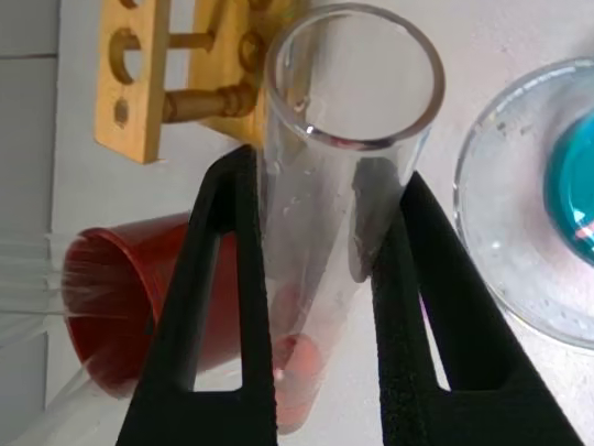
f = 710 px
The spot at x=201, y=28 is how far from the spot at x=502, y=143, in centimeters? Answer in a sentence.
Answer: The 3D distance between the spot at x=502, y=143 and the spot at x=201, y=28 comes to 16.3 centimeters.
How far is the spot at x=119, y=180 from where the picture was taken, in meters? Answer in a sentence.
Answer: The spot at x=119, y=180 is at a depth of 0.456 meters.
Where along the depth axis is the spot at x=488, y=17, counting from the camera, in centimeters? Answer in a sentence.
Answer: The spot at x=488, y=17 sits 26.9 centimeters from the camera.
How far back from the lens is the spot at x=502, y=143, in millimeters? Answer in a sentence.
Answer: The camera is separated from the spot at x=502, y=143 by 274 millimeters.
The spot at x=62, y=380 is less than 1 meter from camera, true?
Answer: yep
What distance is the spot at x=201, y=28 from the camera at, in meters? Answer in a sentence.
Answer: The estimated depth of the spot at x=201, y=28 from the camera is 0.353 meters.
